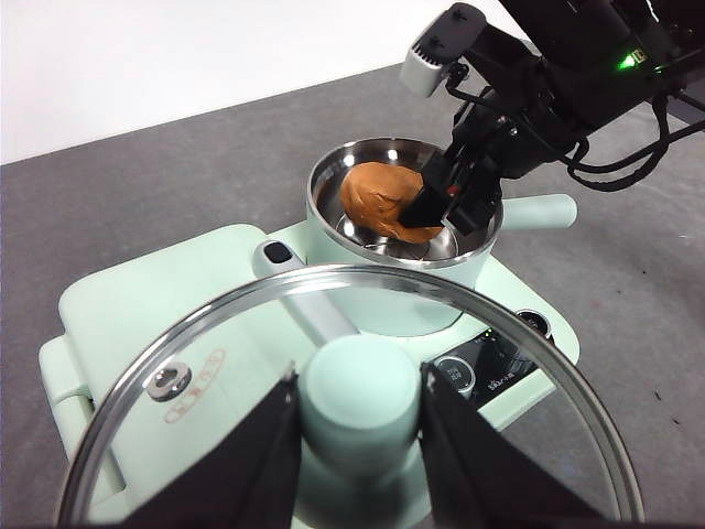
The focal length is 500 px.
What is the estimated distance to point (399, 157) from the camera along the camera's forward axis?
0.453 m

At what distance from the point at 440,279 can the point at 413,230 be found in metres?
0.227

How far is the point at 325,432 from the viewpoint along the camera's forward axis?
0.329 feet

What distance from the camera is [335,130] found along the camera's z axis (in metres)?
0.708

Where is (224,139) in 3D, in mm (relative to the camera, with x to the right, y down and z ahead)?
(-183, -168, 671)

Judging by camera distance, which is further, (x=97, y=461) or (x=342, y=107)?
(x=342, y=107)

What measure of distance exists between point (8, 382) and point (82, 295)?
0.397 feet

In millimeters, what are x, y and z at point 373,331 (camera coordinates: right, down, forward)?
(11, 54, 403)

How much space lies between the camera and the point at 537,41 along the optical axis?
295 millimetres

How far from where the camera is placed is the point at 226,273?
15.65 inches

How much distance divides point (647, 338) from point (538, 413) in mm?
160

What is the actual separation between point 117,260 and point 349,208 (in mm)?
258

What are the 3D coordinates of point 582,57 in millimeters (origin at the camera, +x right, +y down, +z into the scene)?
(127, -119, 289)

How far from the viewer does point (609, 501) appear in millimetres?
137

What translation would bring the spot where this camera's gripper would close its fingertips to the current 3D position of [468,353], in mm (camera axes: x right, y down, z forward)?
(84, 40, 269)

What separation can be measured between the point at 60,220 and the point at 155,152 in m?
0.150

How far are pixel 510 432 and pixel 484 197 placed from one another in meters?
0.197

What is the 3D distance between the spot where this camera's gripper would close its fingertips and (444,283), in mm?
77

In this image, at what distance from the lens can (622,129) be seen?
2.576ft

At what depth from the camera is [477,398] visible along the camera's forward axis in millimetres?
369

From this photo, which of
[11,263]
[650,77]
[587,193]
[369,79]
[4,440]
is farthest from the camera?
[369,79]

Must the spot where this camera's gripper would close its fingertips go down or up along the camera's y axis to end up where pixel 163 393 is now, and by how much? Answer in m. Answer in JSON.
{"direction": "down", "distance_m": 0.053}

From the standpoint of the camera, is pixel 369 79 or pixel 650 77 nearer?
pixel 650 77

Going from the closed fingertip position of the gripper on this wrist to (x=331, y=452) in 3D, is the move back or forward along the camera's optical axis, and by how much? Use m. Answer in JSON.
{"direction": "back", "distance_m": 0.021}

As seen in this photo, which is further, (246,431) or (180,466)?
(180,466)

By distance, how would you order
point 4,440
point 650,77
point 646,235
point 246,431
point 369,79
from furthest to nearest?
point 369,79 → point 646,235 → point 4,440 → point 650,77 → point 246,431

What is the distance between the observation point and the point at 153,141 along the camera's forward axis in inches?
25.80
